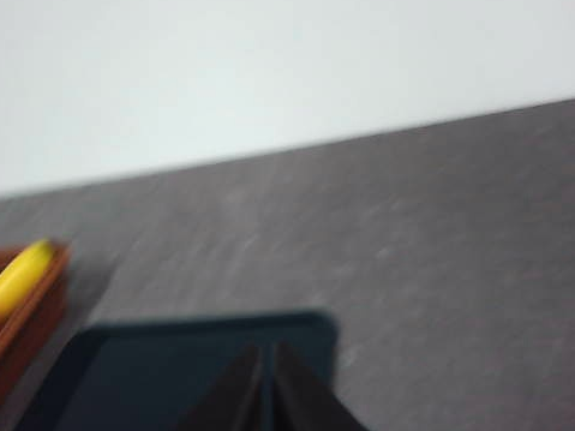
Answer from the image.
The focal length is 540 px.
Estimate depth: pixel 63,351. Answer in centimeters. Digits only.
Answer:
51.8
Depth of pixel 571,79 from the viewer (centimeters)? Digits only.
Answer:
66.8
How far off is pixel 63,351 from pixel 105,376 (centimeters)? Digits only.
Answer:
6.8
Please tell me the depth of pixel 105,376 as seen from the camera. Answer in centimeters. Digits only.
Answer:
47.9
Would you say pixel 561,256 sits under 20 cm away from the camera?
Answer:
no
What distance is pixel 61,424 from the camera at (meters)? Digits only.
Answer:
0.444
